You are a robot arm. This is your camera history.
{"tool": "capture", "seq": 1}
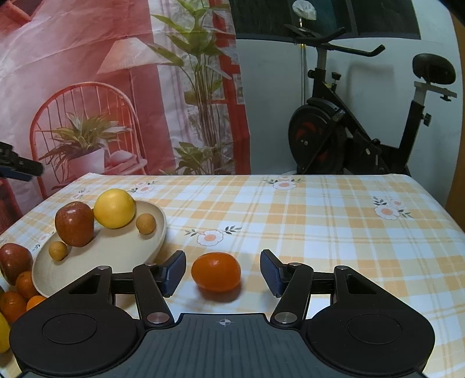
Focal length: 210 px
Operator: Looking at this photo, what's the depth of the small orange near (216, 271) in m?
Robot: about 0.168 m
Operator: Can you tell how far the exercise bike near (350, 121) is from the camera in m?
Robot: about 0.896 m
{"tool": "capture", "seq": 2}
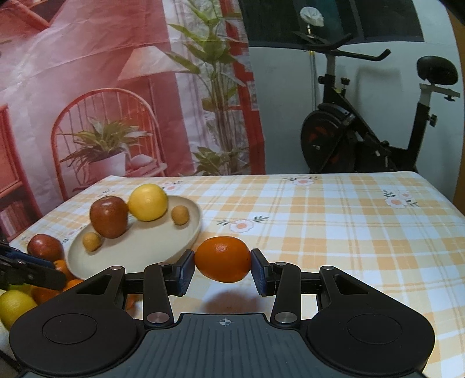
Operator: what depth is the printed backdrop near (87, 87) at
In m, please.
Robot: about 0.557 m
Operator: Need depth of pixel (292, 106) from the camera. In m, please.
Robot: about 1.364 m
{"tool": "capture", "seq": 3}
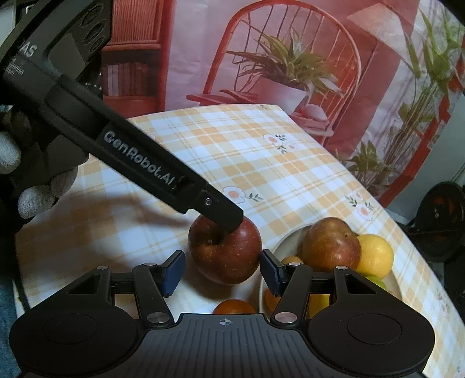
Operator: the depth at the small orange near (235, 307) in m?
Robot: about 0.153 m
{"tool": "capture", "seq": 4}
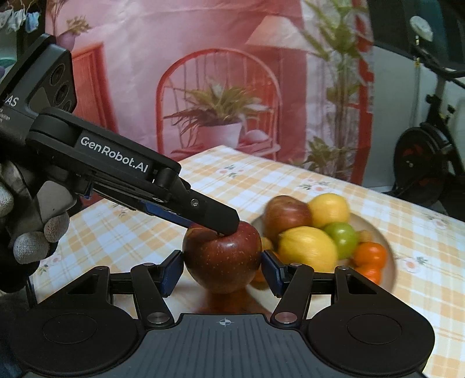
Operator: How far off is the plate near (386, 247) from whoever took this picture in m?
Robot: about 0.208 m
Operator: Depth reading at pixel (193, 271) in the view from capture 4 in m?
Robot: about 0.141 m
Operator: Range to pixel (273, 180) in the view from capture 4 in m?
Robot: about 0.431 m
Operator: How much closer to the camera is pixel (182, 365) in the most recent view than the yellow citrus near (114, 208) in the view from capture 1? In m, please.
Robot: 0.225 m
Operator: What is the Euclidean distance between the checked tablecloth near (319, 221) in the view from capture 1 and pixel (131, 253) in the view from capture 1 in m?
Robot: about 0.230 m
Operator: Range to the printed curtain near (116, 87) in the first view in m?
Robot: about 0.605 m
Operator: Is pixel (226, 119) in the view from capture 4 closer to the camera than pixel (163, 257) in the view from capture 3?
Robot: no
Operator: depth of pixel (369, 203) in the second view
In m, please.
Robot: about 0.262 m
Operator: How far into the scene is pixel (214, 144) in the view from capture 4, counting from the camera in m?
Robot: about 0.691 m
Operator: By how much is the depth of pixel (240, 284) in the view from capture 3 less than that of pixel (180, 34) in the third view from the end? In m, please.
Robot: 0.460 m
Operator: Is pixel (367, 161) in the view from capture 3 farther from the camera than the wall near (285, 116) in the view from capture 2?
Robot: no
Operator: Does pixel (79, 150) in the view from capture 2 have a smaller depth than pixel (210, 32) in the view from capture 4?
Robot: no
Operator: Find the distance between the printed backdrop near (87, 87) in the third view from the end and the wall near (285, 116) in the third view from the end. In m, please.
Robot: about 1.238 m
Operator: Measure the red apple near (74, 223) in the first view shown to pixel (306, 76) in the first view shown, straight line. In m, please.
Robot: about 1.625 m
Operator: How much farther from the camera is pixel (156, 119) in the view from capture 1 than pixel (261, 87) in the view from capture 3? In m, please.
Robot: 0.213 m
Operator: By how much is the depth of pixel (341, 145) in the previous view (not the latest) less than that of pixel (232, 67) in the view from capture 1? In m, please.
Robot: 0.179 m
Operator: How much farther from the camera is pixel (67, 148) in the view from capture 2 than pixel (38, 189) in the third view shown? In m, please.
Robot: 0.494 m
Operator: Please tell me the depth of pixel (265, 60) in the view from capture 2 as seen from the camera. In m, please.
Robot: about 1.204 m
